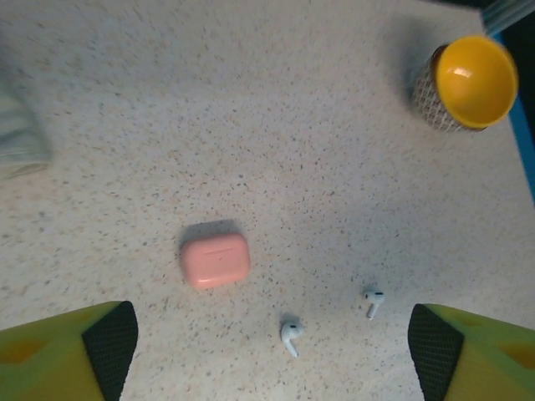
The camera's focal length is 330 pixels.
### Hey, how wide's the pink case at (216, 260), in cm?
5.9 cm or so.

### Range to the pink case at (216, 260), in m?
It's about 0.280 m away.

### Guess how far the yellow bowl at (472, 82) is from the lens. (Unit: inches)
Its depth is about 16.6 in.

